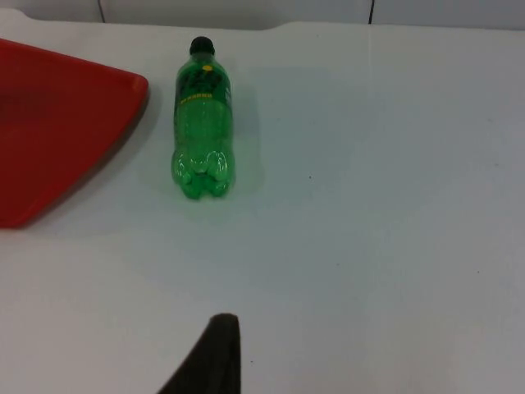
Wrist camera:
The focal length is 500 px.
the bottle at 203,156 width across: 2.4 in
